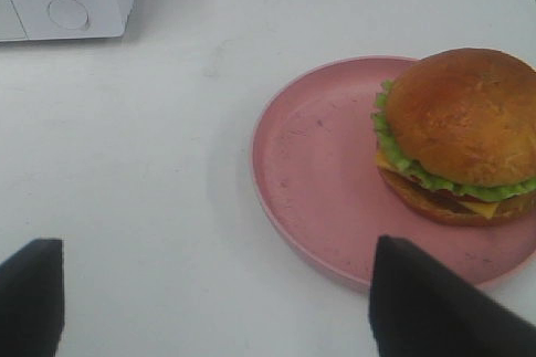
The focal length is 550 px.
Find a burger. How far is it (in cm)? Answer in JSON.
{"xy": [469, 122], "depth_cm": 33.1}
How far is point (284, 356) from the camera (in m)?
0.34
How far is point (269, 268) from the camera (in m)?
0.38
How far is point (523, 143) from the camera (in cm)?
32.4
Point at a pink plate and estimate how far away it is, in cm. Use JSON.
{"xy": [324, 196], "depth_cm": 40.6}
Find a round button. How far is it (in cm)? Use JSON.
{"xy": [66, 11], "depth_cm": 49.7}
